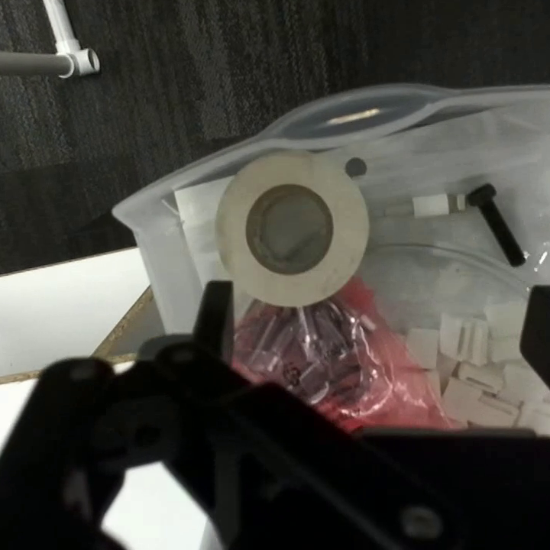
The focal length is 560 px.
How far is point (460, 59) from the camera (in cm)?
95.9
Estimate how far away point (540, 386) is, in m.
0.213
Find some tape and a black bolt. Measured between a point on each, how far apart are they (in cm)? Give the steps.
Tape: at (293, 222), depth ≈ 20.2 cm
Black bolt: at (480, 197), depth ≈ 20.2 cm
Difference across the image ≈ 6.8 cm
Depth difference = 20.2 - 20.2 = 0.0 cm
Straight-line distance = √(difference across the image² + depth difference²) = √(6.8² + 0.0²) = 6.8 cm
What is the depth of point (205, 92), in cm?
101.3
